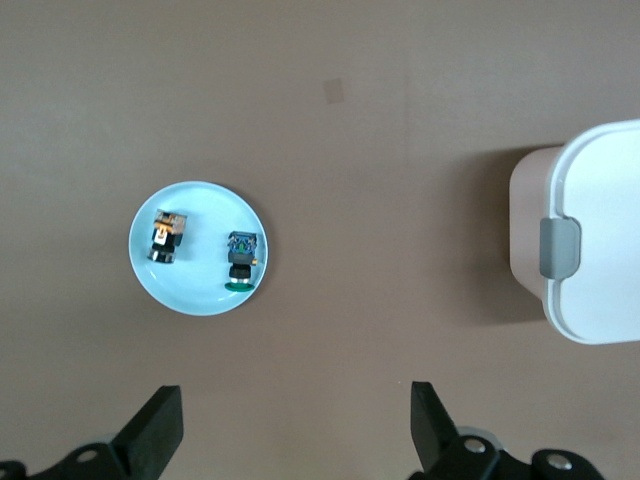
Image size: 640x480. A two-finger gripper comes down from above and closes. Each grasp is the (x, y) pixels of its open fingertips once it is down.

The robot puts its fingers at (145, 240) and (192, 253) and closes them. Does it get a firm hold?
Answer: Yes

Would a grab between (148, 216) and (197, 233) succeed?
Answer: Yes

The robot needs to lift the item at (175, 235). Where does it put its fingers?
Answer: [[151, 229], [191, 238]]

